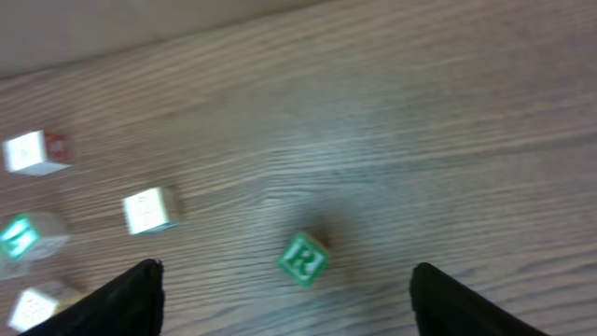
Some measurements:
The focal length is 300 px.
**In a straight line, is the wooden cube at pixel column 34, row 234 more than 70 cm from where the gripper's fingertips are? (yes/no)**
No.

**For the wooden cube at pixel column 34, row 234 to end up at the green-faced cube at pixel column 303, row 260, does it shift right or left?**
right

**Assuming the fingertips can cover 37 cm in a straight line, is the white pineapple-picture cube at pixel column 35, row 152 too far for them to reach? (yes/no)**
No.

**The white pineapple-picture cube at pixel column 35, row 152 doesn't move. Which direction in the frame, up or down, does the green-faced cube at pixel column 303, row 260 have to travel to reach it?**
up

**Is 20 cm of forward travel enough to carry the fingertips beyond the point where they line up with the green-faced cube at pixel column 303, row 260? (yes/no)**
Yes.

